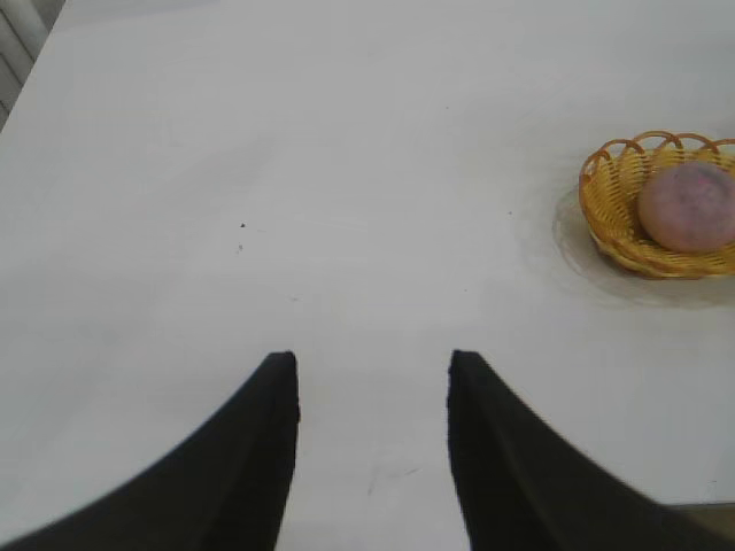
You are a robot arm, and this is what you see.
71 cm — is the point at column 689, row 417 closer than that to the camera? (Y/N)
Y
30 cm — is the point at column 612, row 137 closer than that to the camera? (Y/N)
N
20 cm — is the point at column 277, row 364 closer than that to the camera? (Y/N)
Y
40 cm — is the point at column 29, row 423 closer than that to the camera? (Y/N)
Y
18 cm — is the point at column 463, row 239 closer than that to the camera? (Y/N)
N
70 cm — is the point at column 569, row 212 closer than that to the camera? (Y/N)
Y
